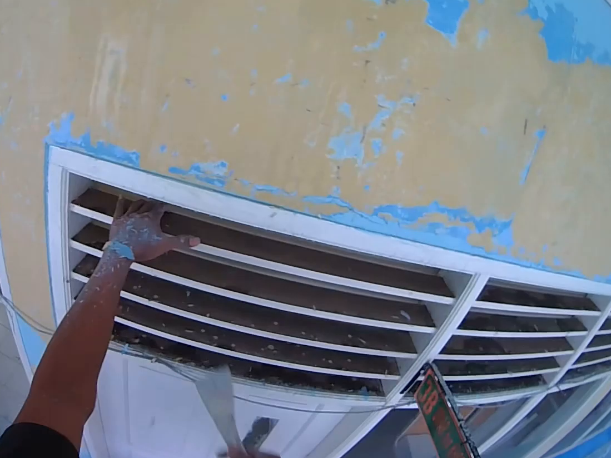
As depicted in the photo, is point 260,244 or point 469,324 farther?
point 469,324

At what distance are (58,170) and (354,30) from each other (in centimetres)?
54.6

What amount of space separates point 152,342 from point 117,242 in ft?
1.25

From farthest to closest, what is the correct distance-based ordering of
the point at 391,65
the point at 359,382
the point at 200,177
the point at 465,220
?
the point at 359,382
the point at 465,220
the point at 200,177
the point at 391,65

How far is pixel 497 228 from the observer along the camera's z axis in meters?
0.59

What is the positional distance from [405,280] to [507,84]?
421 mm

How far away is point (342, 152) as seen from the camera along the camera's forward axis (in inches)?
19.55

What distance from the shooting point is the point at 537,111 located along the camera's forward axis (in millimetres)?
485

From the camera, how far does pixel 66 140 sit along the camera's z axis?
1.491ft

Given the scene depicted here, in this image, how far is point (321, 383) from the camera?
0.82 m

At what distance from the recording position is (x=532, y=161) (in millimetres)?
530

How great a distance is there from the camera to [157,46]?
406 mm

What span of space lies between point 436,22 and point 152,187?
51.1cm

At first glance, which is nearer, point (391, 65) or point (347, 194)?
point (391, 65)

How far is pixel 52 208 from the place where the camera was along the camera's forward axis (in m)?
0.51

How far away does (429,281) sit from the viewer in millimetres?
702

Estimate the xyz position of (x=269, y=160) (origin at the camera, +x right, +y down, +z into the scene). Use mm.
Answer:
(-52, -101, 496)

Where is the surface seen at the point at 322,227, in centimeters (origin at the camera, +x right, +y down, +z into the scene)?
(2.7, -0.2, 55.0)

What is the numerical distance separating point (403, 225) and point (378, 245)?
2.23 inches

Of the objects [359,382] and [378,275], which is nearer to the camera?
[378,275]

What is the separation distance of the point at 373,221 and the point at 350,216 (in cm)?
4.0

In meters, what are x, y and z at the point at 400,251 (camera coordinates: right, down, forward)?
(0.170, 0.043, 0.596)

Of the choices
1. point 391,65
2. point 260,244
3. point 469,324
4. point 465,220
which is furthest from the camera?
point 469,324
